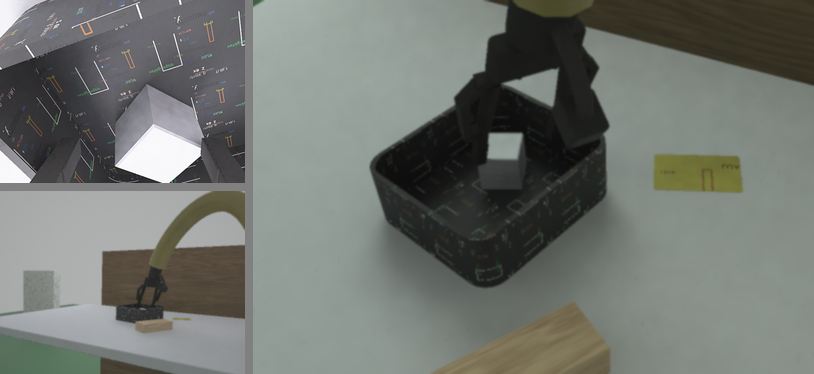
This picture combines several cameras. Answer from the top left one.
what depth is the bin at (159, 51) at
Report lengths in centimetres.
15.2 centimetres or so.

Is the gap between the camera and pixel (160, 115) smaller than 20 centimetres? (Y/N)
Y

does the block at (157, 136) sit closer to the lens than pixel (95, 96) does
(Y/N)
Y

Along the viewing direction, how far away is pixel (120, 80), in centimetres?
Looks like 16.4 centimetres.

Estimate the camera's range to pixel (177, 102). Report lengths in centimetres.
Close to 16.9 centimetres.

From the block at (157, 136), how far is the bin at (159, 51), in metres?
Roughly 0.052 metres in a straight line.

